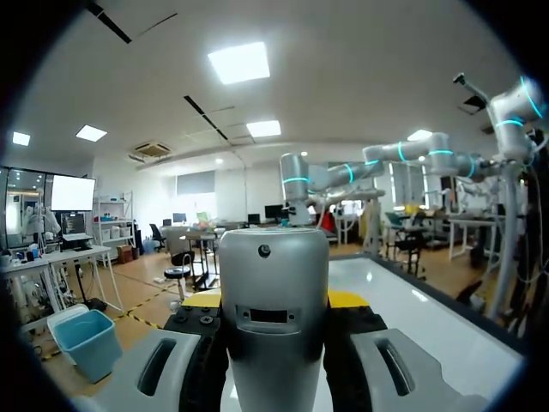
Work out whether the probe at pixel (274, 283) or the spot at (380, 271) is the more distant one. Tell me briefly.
The spot at (380, 271), by depth.
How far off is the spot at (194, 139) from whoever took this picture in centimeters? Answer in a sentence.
It's 338 cm away.
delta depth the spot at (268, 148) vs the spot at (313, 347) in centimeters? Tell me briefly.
412 cm, approximately.
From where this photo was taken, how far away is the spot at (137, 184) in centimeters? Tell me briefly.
Around 402 cm.
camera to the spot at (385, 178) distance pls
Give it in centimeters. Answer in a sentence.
The depth is 416 cm.
